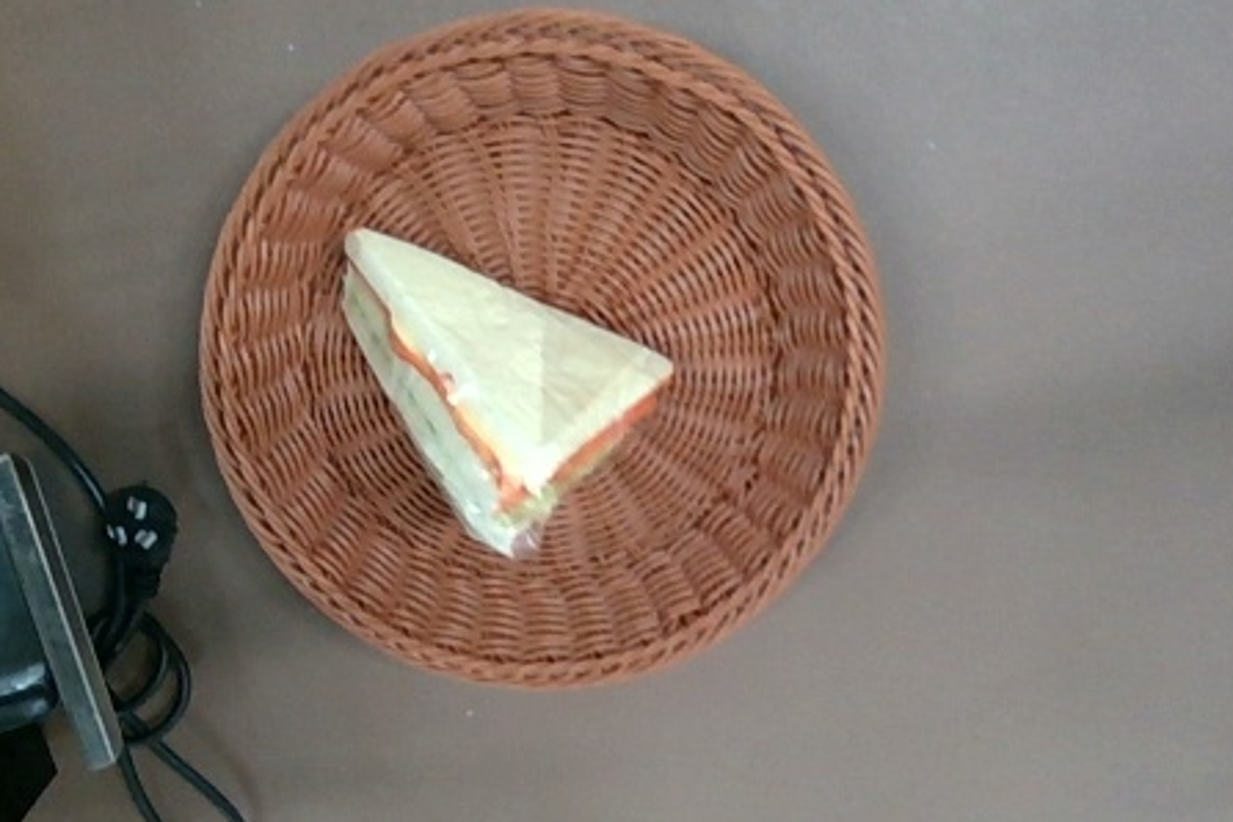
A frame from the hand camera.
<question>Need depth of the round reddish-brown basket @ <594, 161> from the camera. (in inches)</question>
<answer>Its depth is about 18.5 inches.</answer>
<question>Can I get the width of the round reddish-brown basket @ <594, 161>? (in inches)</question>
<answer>Probably around 11.4 inches.</answer>
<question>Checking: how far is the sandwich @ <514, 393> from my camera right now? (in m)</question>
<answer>Approximately 0.416 metres.</answer>
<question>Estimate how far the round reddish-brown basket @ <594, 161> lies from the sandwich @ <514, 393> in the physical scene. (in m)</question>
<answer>0.126 metres</answer>
